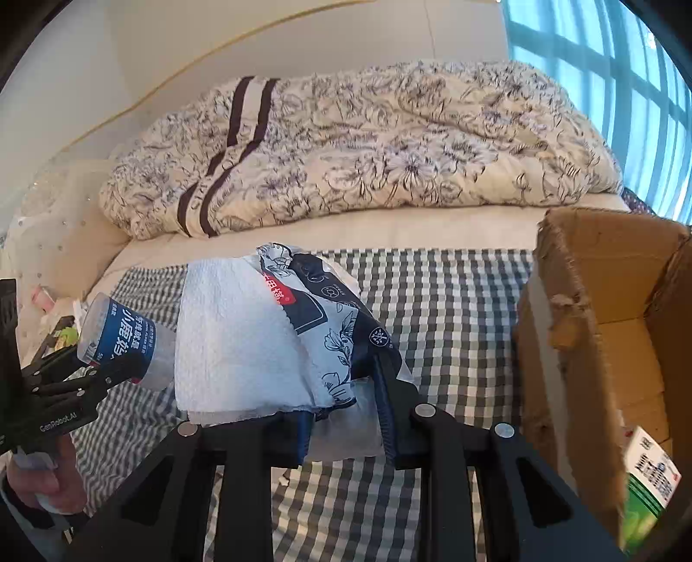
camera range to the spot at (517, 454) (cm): 5
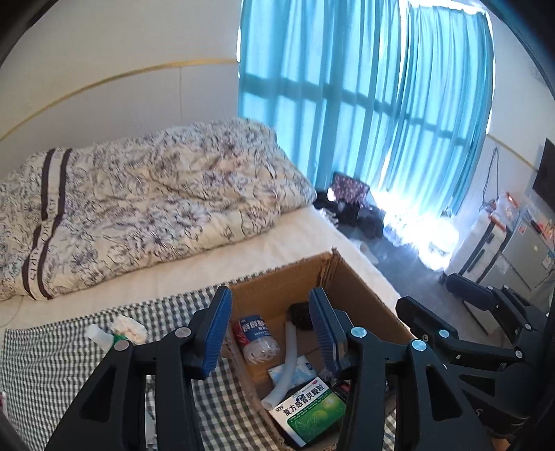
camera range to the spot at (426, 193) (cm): 163
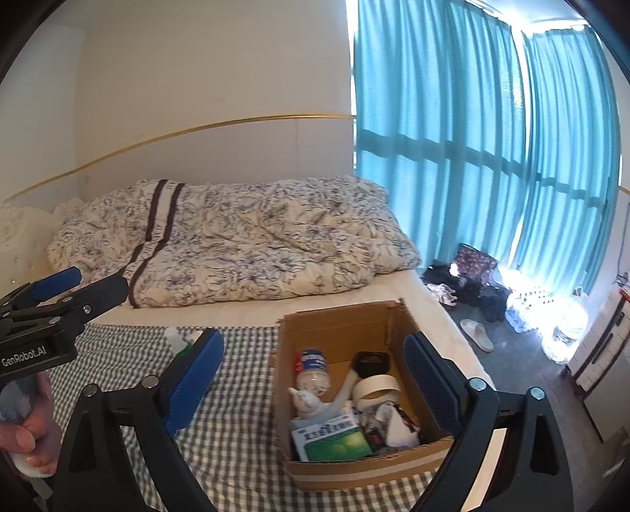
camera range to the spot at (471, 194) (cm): 154
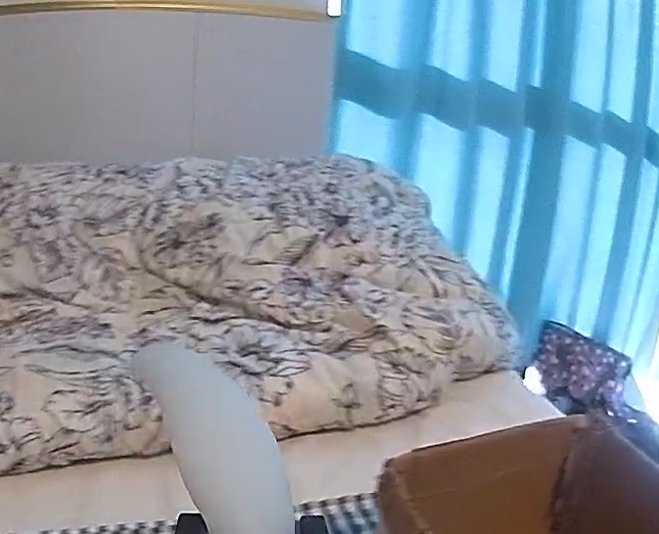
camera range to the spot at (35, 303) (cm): 80
